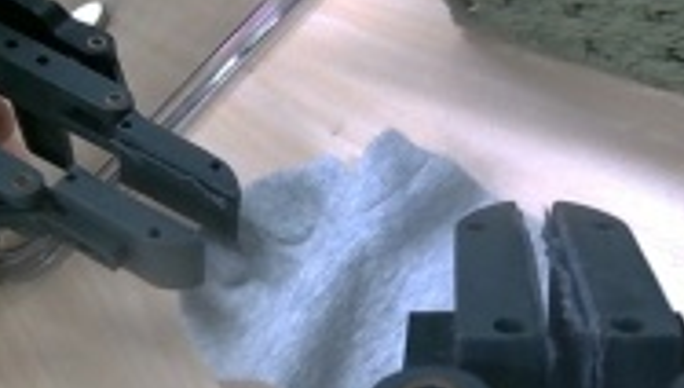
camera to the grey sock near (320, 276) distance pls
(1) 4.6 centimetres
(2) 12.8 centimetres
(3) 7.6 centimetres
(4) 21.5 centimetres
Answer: (4)
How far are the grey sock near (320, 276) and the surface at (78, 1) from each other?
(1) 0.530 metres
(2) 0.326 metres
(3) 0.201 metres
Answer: (2)
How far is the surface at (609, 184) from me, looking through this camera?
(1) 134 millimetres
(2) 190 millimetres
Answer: (2)
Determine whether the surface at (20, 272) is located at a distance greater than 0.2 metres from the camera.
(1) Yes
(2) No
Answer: (1)
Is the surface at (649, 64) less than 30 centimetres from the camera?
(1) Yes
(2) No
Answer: (1)
